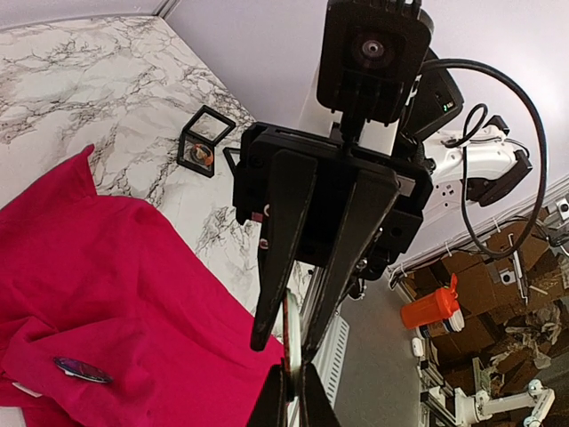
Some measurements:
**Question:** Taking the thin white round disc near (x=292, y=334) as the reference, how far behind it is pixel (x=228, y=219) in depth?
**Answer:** 39.5 cm

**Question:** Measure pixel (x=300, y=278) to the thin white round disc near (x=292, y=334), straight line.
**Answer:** 46.7 cm

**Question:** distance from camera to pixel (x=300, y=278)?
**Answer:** 54.9 cm

